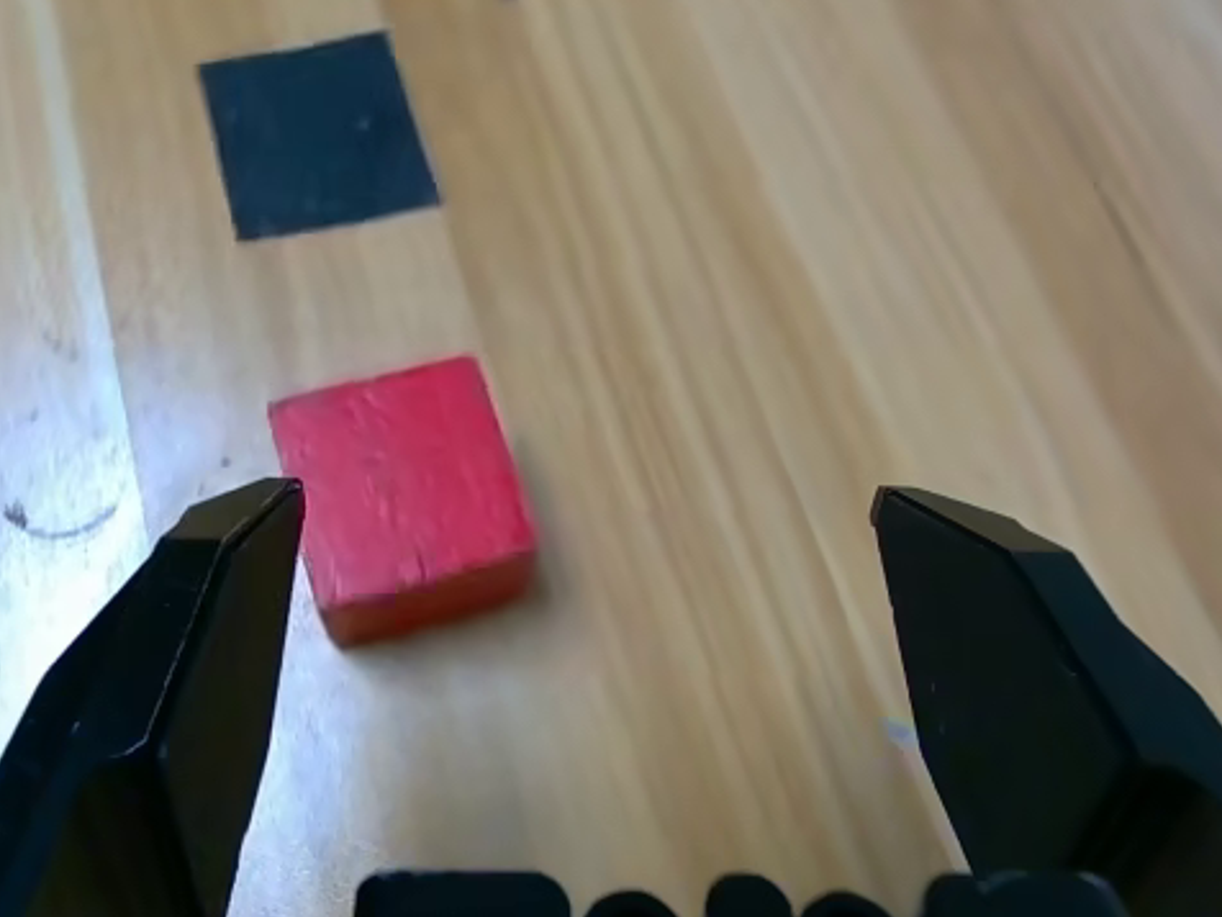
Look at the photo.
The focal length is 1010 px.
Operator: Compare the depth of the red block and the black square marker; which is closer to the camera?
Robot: the red block
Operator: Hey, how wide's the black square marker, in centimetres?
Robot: 4.9 cm
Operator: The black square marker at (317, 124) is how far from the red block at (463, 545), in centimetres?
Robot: 13.1 cm
